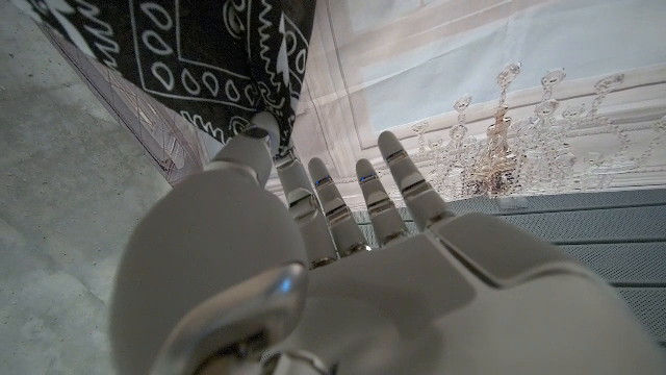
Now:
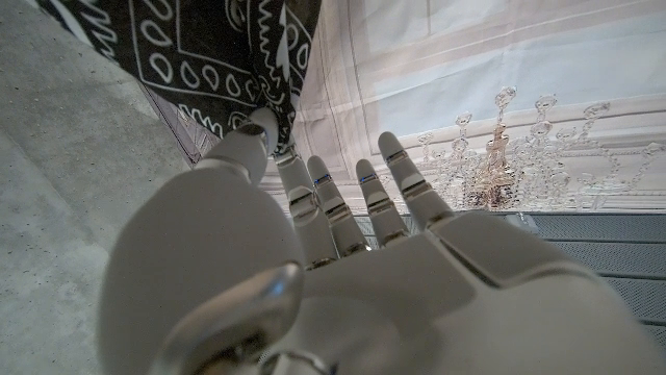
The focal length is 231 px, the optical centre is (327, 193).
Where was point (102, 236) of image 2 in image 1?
[67, 263]
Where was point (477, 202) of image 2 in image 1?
[476, 191]
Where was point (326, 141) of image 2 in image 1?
[310, 137]
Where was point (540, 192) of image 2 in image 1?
[543, 175]
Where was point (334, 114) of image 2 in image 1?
[317, 107]
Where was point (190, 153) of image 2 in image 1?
[161, 160]
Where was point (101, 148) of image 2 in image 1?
[53, 164]
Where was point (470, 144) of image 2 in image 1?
[470, 130]
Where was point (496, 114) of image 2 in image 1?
[498, 94]
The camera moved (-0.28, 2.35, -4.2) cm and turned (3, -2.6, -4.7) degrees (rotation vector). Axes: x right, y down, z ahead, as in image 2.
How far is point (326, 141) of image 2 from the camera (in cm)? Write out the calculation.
Same point in image 1: (310, 137)
Lens distortion: small
Corrected for the turn = (310, 137) rotated by (-3, 2.6, 4.7) degrees = (325, 149)
Disparity in y = 149 - 141 = 8 px, too small to triangulate
Estimated depth: about 41.9 cm
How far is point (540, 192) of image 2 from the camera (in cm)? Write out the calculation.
Same point in image 1: (543, 175)
Lens distortion: small
Corrected for the turn = (543, 175) rotated by (-3, 2.6, 4.7) degrees = (564, 206)
Disparity in x = 564 - 540 = 24 px
Pixels from centre = 564 - 327 = 237 px
Depth = (focal length * move right - pixels from centre * move ahead) / disparity = (231 * (-0.28) - 237 * (-4.2)) / 24 = (-64.68 - (-995.4)) / 24 = 930.72 / 24 = 38.8 cm
